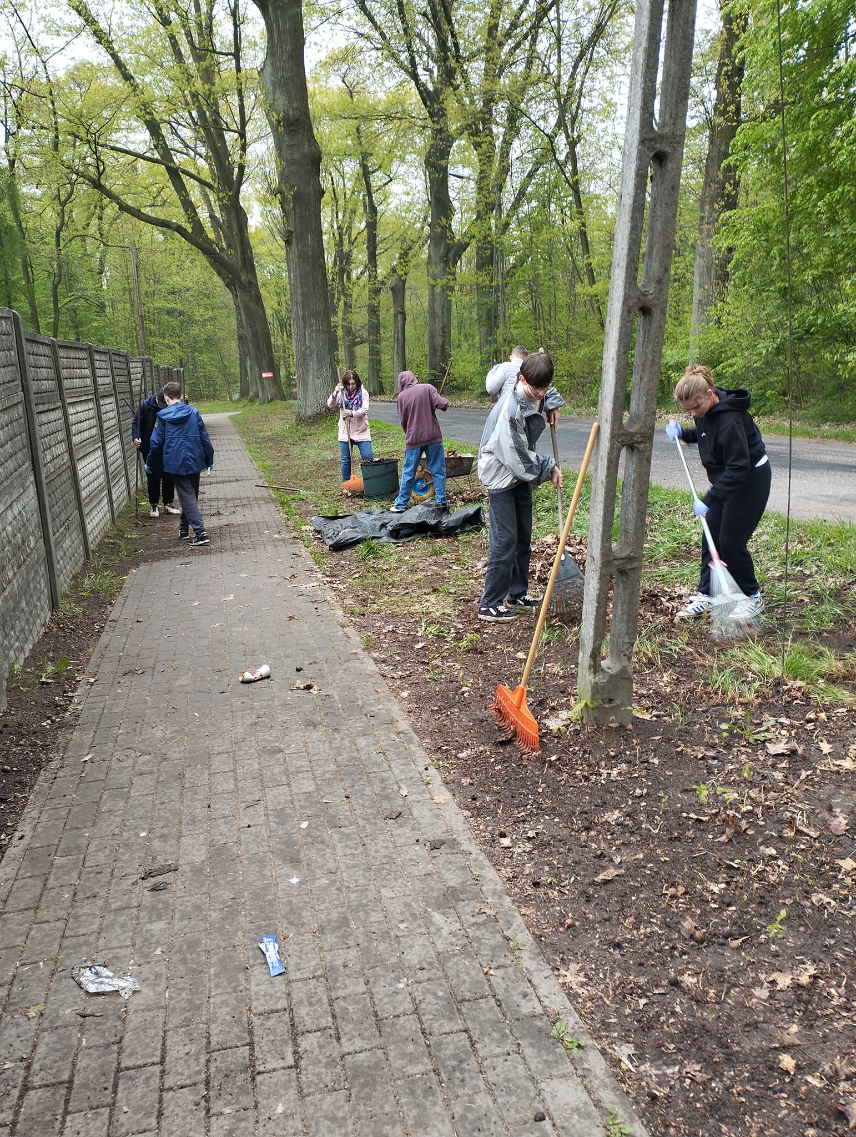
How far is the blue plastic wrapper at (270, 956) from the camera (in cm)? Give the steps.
Edges: (265, 935), (276, 975)
Physical span ≈ 15.2 cm
Span in the image = √((276 - 265)² + (975 - 935)²) = 41 px
Focal length ≈ 810 px
Distance = focal length · physical span / span in the image = 810 · 15.2 / 41 = 300.3 cm
